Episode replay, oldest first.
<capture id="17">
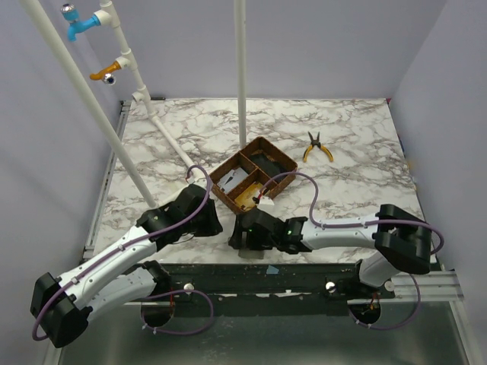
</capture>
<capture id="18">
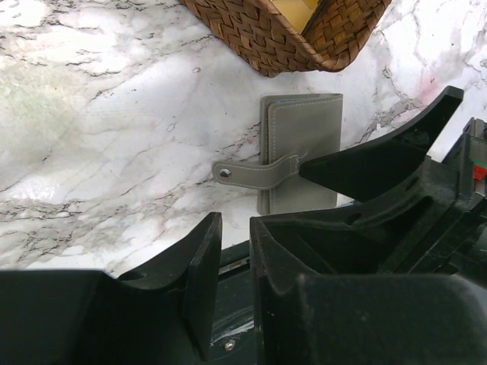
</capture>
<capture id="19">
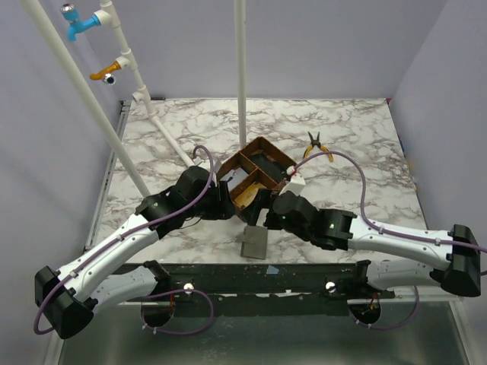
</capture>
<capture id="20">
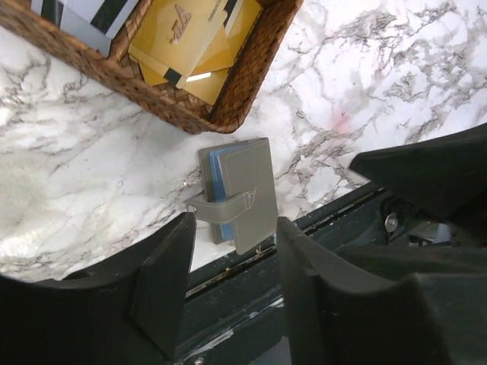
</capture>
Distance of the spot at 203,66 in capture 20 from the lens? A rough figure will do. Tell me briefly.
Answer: I'd estimate 28 centimeters.
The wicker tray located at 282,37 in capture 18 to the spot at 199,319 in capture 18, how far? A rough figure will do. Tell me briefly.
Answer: 14 centimeters or so.
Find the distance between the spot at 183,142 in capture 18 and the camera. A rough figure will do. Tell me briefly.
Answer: The depth is 22 centimeters.
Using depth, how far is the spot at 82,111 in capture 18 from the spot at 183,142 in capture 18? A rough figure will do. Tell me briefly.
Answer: About 7 centimeters apart.
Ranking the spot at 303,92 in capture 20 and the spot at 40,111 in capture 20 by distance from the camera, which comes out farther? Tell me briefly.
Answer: The spot at 303,92 in capture 20 is further away.
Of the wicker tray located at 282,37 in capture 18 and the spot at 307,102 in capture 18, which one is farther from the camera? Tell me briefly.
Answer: I'd go with the spot at 307,102 in capture 18.
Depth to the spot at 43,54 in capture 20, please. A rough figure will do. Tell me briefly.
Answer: 23 centimeters from the camera.
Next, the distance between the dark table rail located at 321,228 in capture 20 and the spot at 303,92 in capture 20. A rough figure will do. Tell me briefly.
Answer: It's about 18 centimeters.
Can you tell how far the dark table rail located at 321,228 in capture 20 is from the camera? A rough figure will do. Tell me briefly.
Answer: I'd say 40 centimeters.
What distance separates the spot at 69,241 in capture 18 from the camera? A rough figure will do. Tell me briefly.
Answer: Somewhere near 21 centimeters.
